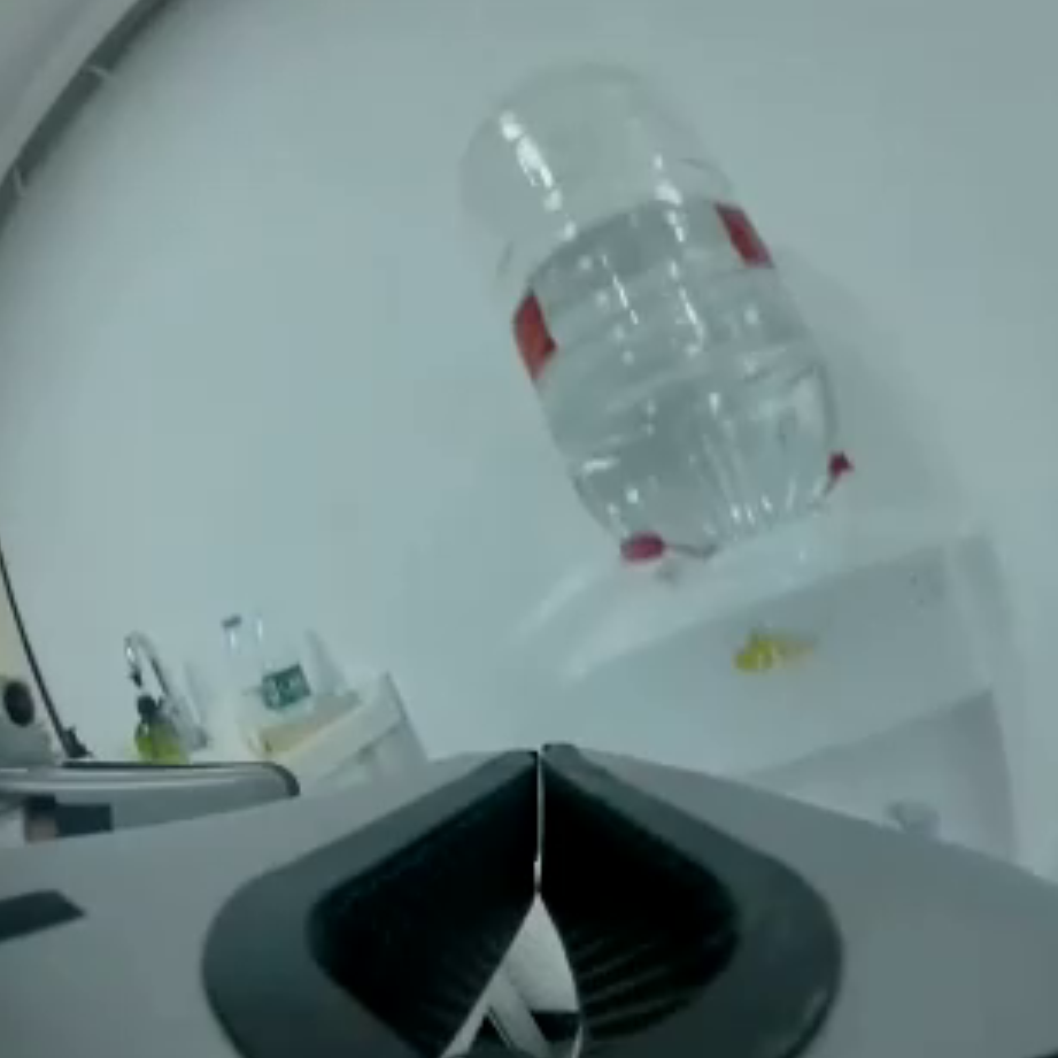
Does the bottle at (673, 336) fit in 4 in of space side to side? (Y/N) N
How far into the scene is the bottle at (673, 336), counting from the camera? Tell me briefly. Somewhere near 14.1 in.
